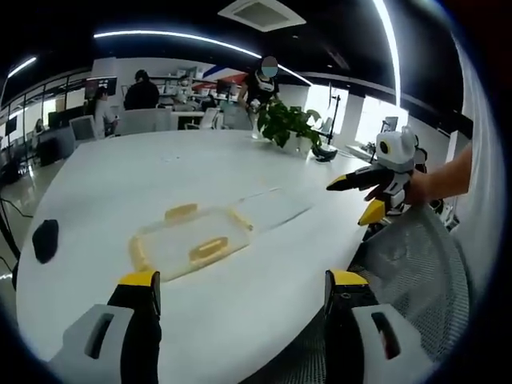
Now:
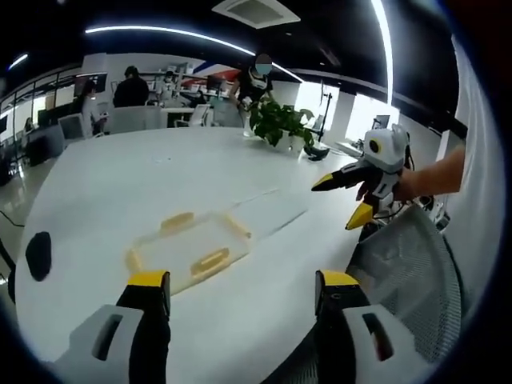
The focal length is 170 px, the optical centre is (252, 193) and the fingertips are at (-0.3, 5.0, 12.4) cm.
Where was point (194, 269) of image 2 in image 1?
[192, 254]
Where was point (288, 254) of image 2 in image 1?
[291, 247]
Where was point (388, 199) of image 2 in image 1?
[400, 196]
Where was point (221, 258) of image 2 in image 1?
[219, 246]
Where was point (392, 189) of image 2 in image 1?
[403, 187]
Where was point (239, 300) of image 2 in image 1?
[237, 288]
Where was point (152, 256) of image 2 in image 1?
[154, 244]
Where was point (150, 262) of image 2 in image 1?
[152, 250]
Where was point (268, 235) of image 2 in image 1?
[270, 229]
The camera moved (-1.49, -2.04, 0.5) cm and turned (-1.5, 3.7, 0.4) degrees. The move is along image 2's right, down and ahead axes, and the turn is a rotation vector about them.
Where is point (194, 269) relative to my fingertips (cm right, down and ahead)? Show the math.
Match in image 1: (192, 254)
Lens distortion: too large to triangulate
Depth by eye: about 20.8 cm
Right of the camera: about -8.0 cm
Down from the camera: about 10.4 cm
From the fingertips = (right, down, depth) - fingertips = (-8.0, 10.4, 20.8) - (-0.3, 5.0, 12.4) = (-7.7, 5.4, 8.4) cm
Would the fingertips close on that exact spot? no
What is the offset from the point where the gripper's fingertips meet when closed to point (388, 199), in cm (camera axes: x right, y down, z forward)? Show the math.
Match in image 1: (400, 196)
Lens distortion: too large to triangulate
Depth by eye: about 21.3 cm
Right of the camera: about 22.5 cm
Down from the camera: about 1.0 cm
From the fingertips = (right, down, depth) - fingertips = (22.5, 1.0, 21.3) - (-0.3, 5.0, 12.4) = (22.8, -4.0, 8.9) cm
Would the fingertips close on that exact spot? no
